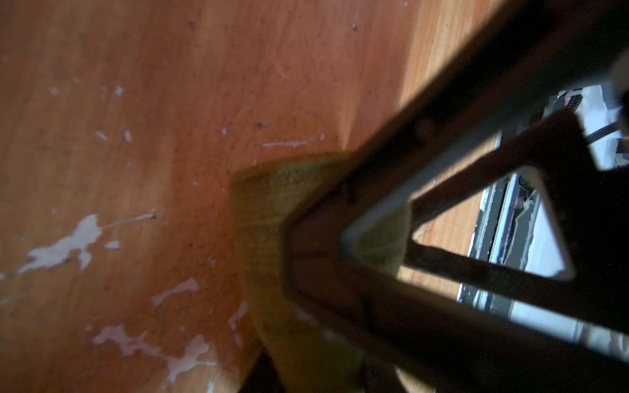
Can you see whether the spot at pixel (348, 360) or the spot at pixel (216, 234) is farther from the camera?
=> The spot at pixel (216, 234)
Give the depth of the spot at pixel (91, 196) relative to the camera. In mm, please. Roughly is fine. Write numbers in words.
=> Sixty-six millimetres
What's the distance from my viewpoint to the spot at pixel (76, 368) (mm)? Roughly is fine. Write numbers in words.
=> Seventy millimetres
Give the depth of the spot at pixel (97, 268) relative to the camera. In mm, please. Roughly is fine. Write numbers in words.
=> Sixty-nine millimetres
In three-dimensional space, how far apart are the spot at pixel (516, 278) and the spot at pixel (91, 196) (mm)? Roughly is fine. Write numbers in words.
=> One hundred thirty-six millimetres
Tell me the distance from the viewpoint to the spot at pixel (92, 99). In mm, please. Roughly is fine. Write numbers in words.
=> Sixty-four millimetres
